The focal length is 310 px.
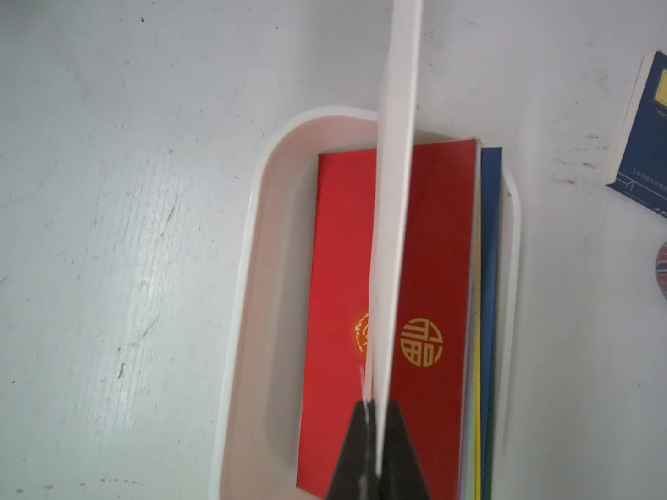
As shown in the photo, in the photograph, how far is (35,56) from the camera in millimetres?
231

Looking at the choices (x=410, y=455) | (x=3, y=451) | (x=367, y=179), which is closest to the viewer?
(x=410, y=455)

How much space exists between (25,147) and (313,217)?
0.194 metres

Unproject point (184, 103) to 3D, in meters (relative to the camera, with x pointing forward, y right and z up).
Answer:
(0.236, -0.106, 0.100)

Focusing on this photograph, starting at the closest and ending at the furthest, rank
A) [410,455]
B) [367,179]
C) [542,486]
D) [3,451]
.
[410,455], [367,179], [3,451], [542,486]

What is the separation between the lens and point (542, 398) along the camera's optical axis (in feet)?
0.821

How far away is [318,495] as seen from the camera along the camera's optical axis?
0.206 meters

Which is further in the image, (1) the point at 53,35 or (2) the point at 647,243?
(2) the point at 647,243

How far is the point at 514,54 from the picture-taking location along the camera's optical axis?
0.252 metres

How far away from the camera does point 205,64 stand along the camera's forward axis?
237 millimetres

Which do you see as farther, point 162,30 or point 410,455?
point 162,30

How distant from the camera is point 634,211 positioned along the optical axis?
25.9cm

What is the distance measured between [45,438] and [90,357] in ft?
0.174

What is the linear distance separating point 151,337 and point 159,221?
0.076m

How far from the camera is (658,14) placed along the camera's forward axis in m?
0.262

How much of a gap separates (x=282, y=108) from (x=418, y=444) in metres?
0.232

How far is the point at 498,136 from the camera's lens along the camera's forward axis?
9.86 inches

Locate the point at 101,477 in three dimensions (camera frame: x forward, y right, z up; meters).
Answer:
(0.230, -0.153, -0.141)

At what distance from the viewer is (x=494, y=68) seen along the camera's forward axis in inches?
9.87

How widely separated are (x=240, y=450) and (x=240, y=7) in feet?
1.005

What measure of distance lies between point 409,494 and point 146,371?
225 millimetres

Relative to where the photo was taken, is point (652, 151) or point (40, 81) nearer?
point (40, 81)

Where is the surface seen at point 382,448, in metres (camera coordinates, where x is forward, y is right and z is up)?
(0.070, 0.011, -0.041)
